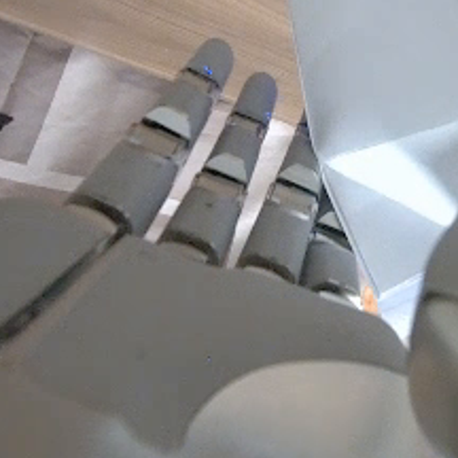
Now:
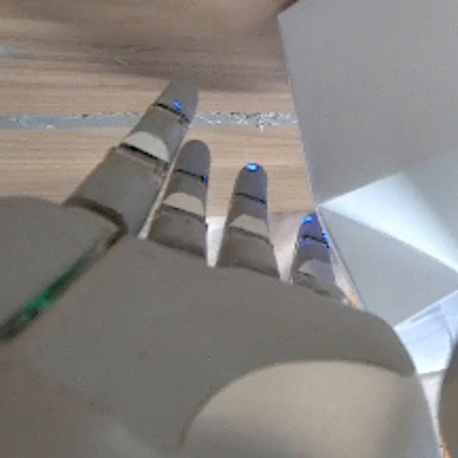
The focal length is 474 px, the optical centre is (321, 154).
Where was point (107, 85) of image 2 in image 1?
out of view
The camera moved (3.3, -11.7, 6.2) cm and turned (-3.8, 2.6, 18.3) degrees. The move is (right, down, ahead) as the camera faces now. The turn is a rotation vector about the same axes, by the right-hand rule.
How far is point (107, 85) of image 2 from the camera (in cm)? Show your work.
Same point in image 1: out of view, so can't triangulate
Estimated depth ≈ 22.5 cm
